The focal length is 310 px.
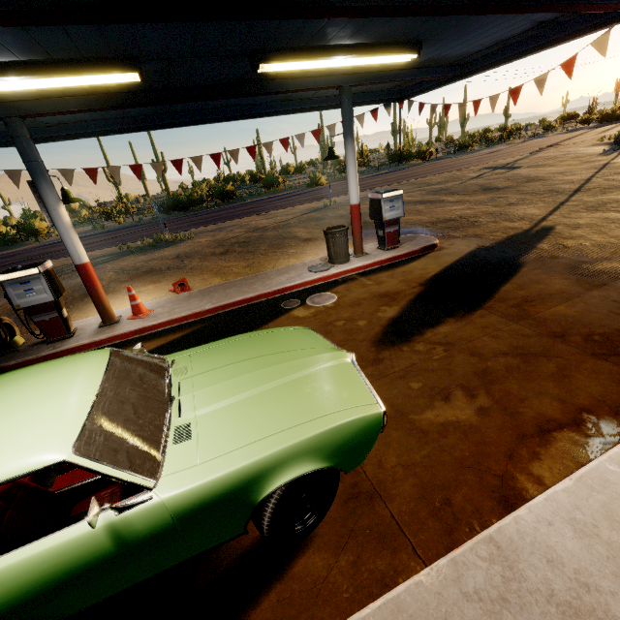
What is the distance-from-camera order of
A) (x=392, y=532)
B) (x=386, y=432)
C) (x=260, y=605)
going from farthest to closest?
(x=386, y=432) > (x=392, y=532) > (x=260, y=605)

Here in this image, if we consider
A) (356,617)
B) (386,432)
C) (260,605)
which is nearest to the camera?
(356,617)

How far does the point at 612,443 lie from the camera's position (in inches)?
113

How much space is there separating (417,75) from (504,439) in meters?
8.07

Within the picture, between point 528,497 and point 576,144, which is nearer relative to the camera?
point 528,497

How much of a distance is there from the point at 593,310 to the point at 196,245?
1273 centimetres

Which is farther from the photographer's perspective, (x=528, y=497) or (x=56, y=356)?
(x=56, y=356)

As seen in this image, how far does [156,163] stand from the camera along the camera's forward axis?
7.96 m

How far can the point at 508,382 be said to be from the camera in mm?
3803

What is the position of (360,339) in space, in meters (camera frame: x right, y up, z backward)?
(0.83, -0.48, -5.09)

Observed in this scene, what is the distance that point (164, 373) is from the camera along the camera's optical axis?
311cm

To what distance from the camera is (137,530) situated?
1.91 m

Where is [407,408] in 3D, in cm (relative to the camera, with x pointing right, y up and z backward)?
(114, -115, -363)

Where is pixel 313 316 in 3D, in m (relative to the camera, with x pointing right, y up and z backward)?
(0.07, -0.12, -6.10)

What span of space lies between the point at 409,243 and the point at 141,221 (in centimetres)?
2353

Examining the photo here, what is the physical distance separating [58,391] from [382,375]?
11.3ft

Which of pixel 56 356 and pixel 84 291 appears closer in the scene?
pixel 56 356

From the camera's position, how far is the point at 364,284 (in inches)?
283

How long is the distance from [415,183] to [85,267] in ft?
60.2

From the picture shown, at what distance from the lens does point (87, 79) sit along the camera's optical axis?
4.03 metres

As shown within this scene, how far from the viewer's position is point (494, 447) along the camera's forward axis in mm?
3057

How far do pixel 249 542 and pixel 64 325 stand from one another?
6.05 metres

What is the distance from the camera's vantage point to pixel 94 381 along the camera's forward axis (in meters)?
2.50
